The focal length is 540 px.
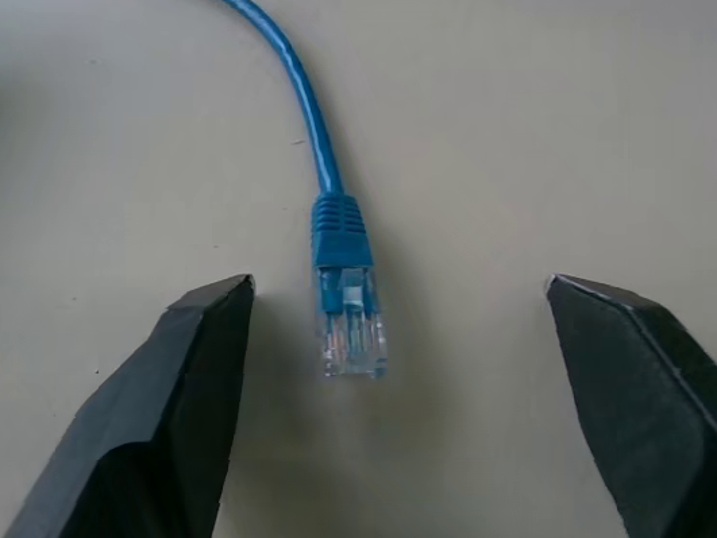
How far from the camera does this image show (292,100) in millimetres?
130

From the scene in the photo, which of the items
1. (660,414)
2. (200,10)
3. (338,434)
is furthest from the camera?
(200,10)

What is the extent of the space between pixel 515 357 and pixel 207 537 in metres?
0.06

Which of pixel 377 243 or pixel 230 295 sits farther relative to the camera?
pixel 377 243

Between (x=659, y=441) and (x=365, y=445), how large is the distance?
0.05 m

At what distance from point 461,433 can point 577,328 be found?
1.07 inches

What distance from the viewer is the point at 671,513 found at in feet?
0.22

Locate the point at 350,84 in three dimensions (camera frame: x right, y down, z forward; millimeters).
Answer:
(-2, -46, 133)

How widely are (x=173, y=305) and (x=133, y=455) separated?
2.5cm

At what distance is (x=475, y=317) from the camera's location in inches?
4.13

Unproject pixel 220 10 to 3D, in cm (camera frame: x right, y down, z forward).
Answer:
(-3.8, -7.2, 14.6)

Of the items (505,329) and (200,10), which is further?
(200,10)

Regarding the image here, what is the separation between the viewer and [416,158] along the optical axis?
0.404 ft

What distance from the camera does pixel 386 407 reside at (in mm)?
96

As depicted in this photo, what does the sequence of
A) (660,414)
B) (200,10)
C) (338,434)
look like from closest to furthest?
(660,414)
(338,434)
(200,10)

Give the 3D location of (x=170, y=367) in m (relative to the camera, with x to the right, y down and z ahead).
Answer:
(-0.024, 0.013, 0.068)

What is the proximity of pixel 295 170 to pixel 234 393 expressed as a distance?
56 mm

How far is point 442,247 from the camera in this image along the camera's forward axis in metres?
0.11

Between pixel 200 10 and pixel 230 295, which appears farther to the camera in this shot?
pixel 200 10

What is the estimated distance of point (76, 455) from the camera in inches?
2.37

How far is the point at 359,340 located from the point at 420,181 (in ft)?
0.15

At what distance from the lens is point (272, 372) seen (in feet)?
0.32

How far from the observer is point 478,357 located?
0.331 feet
